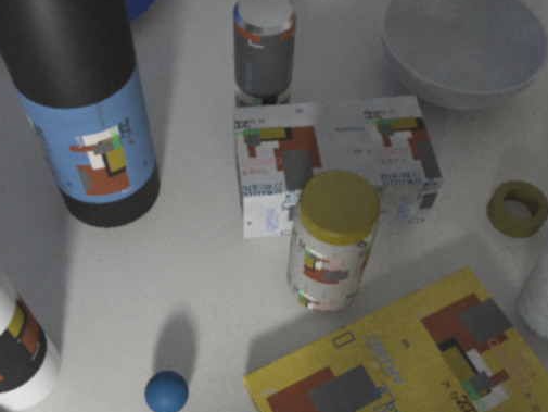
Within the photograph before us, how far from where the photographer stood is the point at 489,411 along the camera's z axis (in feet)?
1.553

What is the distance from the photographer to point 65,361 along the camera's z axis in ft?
1.647

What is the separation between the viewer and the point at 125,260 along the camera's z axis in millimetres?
553

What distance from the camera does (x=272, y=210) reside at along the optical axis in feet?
1.757

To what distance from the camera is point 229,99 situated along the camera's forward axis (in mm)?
658

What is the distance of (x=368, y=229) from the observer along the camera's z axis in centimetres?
43.6

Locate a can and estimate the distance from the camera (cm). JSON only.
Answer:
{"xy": [264, 49], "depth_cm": 53.6}

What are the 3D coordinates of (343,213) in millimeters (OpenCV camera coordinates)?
(47, 5, 440)

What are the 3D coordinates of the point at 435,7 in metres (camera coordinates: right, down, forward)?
(0.174, -0.214, 0.697)

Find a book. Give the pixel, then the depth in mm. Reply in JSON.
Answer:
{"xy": [406, 409], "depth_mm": 472}

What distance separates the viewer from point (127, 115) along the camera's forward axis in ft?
1.559

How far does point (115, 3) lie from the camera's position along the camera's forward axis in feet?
1.330
